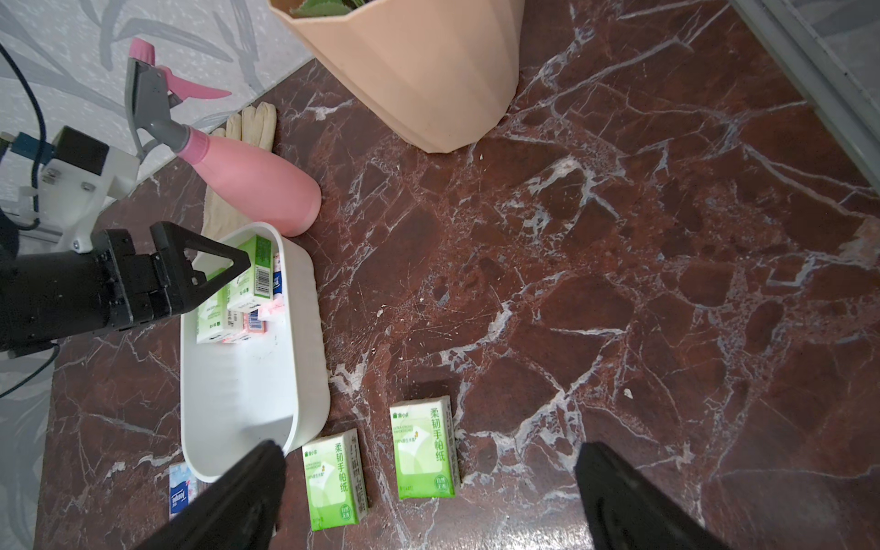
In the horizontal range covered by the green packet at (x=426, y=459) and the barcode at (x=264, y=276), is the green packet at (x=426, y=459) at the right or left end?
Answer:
right
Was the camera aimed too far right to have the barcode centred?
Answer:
yes
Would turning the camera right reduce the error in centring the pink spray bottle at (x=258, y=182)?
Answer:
no
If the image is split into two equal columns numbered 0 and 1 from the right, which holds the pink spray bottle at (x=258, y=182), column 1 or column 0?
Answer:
column 1
